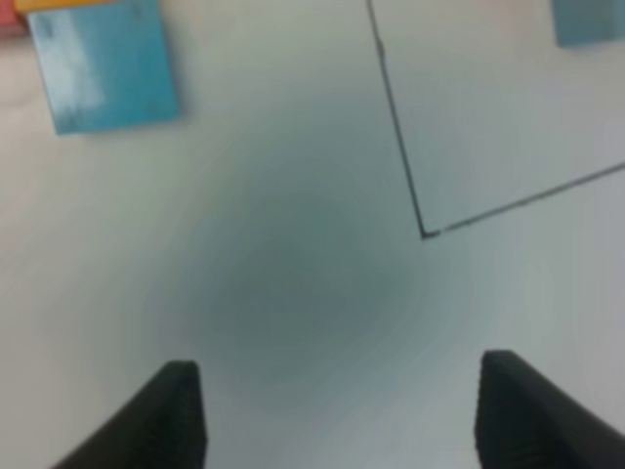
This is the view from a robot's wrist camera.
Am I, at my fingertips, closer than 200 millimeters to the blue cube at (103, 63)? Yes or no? yes
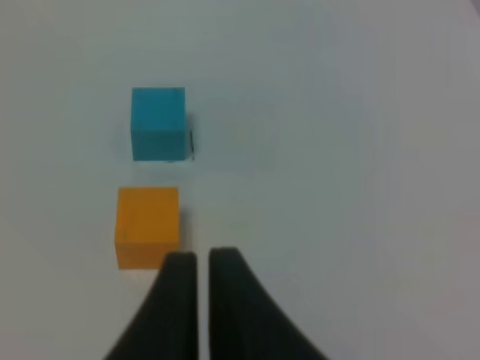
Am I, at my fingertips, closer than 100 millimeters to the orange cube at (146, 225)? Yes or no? no
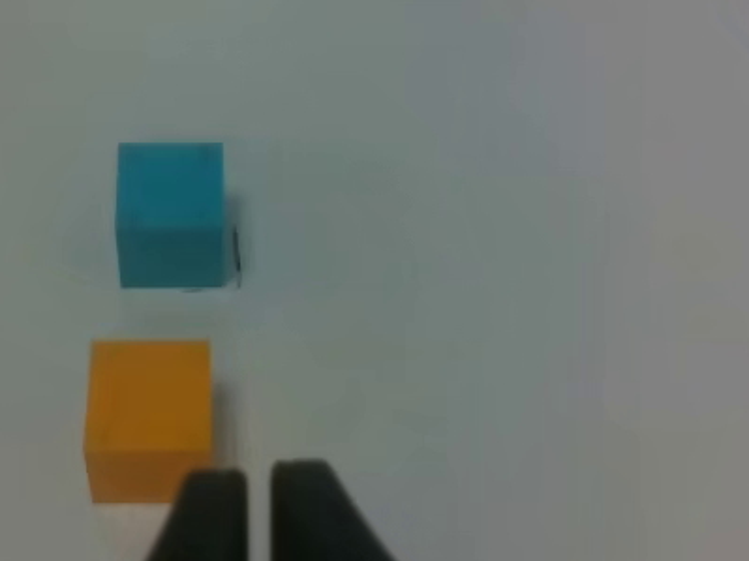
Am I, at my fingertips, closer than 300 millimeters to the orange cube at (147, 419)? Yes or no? yes
